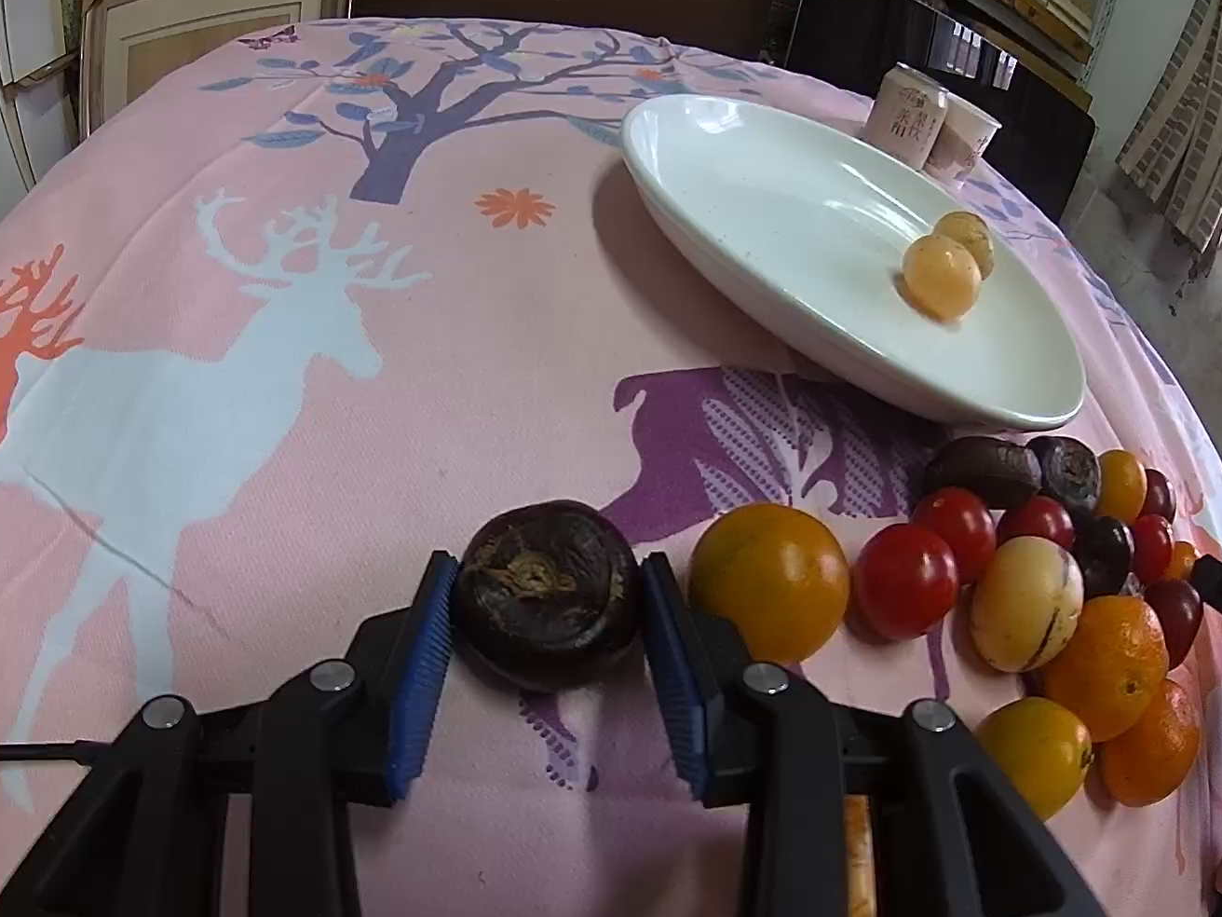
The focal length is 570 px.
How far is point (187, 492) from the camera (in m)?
0.127
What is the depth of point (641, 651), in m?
0.124
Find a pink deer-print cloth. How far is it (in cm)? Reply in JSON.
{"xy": [330, 414], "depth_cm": 15.2}
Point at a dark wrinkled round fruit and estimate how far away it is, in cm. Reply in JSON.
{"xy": [547, 595], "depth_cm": 10.8}
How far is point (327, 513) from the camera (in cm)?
13.3
